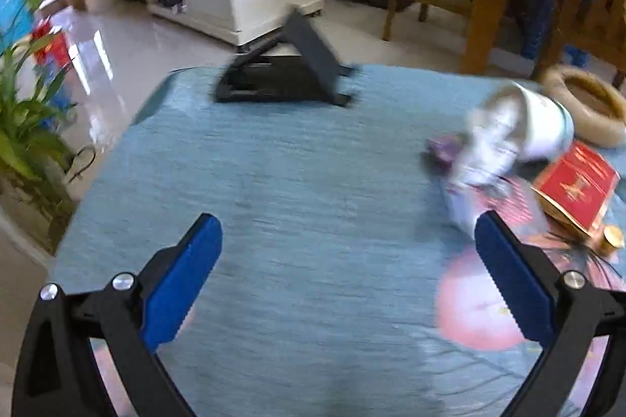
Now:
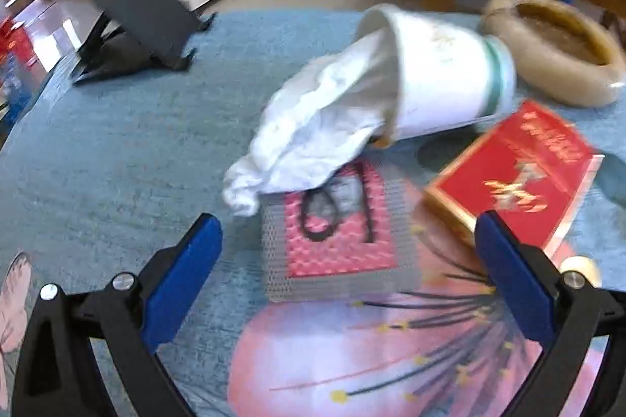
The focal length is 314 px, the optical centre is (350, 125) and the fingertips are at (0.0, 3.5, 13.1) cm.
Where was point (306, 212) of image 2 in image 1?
[488, 197]
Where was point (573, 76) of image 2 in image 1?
[601, 127]
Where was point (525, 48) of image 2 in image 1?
[573, 109]
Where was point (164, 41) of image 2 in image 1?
[329, 80]
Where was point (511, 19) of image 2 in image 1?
[562, 88]
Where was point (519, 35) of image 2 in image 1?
[568, 99]
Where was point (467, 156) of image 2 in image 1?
[552, 172]
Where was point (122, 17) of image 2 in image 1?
[306, 55]
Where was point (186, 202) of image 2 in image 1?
[386, 200]
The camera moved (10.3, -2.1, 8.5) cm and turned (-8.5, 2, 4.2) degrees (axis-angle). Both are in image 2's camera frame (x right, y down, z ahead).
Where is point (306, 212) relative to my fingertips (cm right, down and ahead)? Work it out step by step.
Match in image 1: (488, 197)
Lens distortion: too large to triangulate
Estimated depth ~ 11.4 cm
Right of the camera ~ -1.7 cm
Down from the camera ~ 3.3 cm
From the fingertips = (right, down, depth) - fingertips = (-1.7, 3.3, 11.4) - (0.0, 3.5, 13.1) = (-1.7, -0.2, -1.7) cm
Is that point where the fingertips would close? yes
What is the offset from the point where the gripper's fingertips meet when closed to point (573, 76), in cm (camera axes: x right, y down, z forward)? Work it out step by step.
Match in image 1: (601, 127)
Lens distortion: too large to triangulate
Estimated depth ~ 17.0 cm
Right of the camera ~ 15.1 cm
Down from the camera ~ -3.3 cm
From the fingertips = (right, down, depth) - fingertips = (15.1, -3.3, 17.0) - (0.0, 3.5, 13.1) = (15.1, -6.8, 3.9) cm
Is that point where the fingertips would close? no
